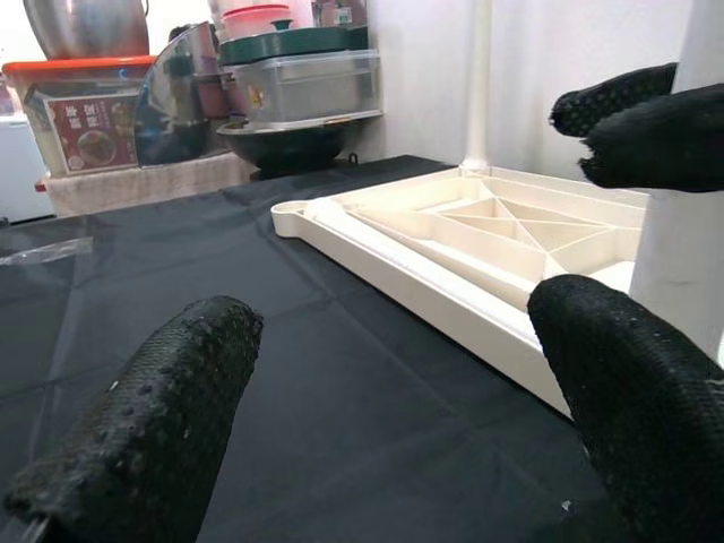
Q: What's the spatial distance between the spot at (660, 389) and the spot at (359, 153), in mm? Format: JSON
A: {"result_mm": 1263}
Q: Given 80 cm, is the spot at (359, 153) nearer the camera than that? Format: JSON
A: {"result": false}
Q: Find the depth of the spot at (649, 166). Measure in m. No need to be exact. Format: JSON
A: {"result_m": 0.14}
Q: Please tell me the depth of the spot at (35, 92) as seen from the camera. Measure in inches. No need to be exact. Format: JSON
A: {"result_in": 45}
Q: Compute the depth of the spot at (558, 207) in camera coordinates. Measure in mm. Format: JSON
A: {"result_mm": 602}
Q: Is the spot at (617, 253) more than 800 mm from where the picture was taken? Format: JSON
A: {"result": false}
